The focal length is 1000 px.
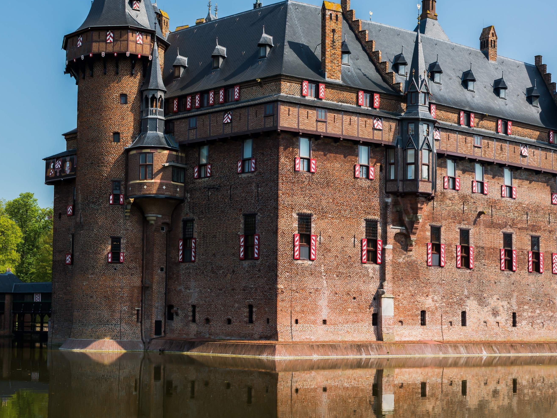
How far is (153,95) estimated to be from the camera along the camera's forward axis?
38038 mm

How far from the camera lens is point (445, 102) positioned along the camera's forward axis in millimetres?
40468

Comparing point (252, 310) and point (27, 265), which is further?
point (27, 265)

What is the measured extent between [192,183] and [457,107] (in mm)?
11260

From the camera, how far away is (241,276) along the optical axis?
36.2 meters

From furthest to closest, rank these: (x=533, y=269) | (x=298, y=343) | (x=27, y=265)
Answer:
1. (x=27, y=265)
2. (x=533, y=269)
3. (x=298, y=343)

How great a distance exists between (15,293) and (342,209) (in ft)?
84.9

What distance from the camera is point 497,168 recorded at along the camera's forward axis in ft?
137

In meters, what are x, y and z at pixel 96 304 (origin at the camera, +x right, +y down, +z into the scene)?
(-6.86, 3.60, 37.57)

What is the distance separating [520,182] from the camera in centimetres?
4264

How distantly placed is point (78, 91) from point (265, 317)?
39.5 feet

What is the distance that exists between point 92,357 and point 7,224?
34.6m

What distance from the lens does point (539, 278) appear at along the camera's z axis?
42.7 metres

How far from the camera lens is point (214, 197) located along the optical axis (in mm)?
37633

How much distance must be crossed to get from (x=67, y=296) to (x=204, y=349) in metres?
8.59

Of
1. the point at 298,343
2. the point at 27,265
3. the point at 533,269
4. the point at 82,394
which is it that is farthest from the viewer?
the point at 27,265

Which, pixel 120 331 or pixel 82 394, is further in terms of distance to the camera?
pixel 120 331

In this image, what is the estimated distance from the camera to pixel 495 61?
46.2 meters

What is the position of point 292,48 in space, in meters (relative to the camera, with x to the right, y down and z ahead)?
(0.54, -6.12, 38.33)

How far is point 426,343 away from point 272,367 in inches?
350

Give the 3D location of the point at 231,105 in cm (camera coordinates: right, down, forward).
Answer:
(-170, -380, 3706)

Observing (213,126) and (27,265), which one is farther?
(27,265)

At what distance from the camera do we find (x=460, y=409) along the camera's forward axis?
20.9m
